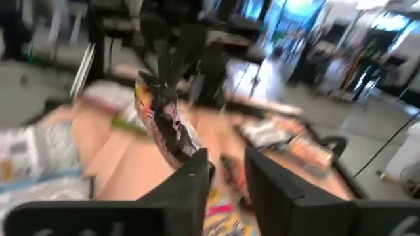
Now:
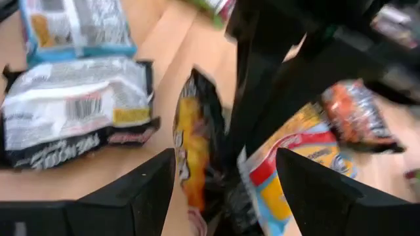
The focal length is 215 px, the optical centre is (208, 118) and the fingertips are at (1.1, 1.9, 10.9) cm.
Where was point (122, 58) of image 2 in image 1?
[70, 179]
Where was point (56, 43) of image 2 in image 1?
[17, 176]
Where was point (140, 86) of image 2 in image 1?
[82, 195]
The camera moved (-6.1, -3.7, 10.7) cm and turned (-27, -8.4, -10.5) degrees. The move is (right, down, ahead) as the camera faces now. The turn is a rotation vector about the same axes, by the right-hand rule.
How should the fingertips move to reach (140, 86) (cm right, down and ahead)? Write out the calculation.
In image 1: (82, 195)
Lens distortion: small, but the parallax is too slight for a reliable depth
Depth ≈ 21.8 cm
Right of the camera = (x - centre x) · depth / focal length = (140 - 208) · 21.8 / 215 = -6.9 cm
Down from the camera = (y - centre y) · depth / focal length = (86 - 118) · 21.8 / 215 = -3.2 cm
Offset = (right, down, depth) - fingertips = (-6.9, -3.2, 21.8) - (1.1, 1.9, 10.9) = (-8.0, -5.1, 10.9) cm
Between the fingers? no
